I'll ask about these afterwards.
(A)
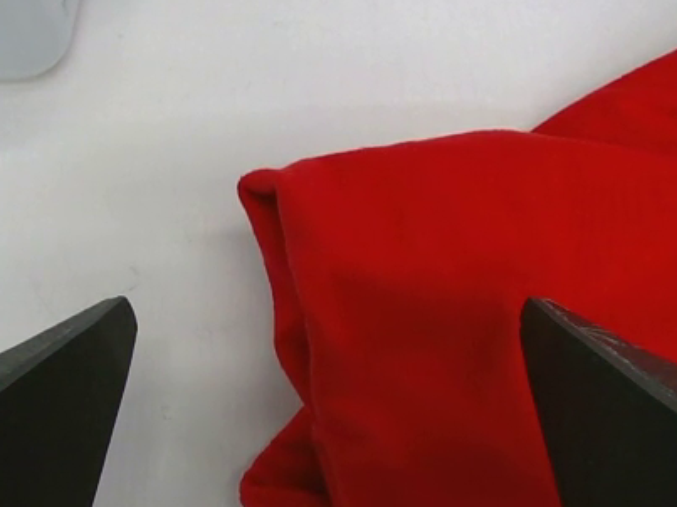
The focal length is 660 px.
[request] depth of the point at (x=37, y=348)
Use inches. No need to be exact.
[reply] 4 inches
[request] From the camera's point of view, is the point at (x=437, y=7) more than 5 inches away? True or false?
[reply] true
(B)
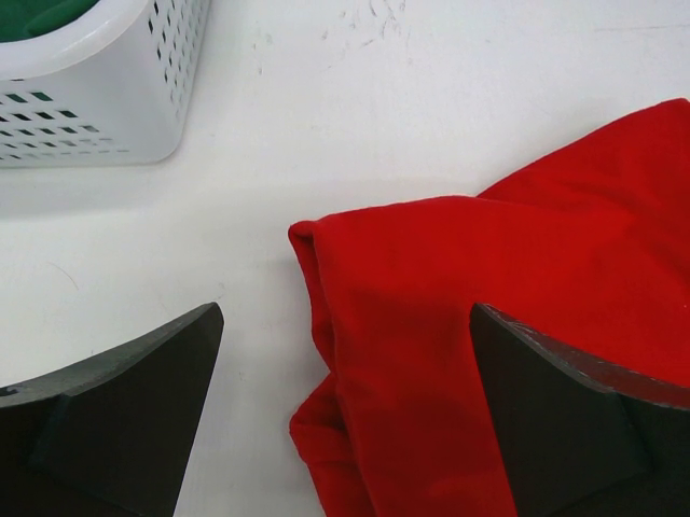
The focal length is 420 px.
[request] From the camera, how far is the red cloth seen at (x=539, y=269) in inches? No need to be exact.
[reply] 7 inches
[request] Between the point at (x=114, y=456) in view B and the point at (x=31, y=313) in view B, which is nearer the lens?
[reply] the point at (x=114, y=456) in view B
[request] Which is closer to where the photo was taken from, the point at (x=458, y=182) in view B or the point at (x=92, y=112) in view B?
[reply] the point at (x=92, y=112) in view B
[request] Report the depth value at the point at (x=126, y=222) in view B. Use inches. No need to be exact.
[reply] 9 inches
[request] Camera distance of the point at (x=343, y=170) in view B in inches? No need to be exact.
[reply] 9 inches
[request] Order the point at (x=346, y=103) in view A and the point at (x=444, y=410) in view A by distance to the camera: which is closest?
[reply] the point at (x=444, y=410) in view A
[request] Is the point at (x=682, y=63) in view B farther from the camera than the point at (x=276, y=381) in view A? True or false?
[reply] true
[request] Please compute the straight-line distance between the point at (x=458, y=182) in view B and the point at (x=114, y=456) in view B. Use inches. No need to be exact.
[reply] 7 inches
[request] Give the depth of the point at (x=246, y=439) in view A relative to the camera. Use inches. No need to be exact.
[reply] 7 inches
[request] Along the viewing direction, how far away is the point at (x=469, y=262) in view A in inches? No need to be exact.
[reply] 7 inches
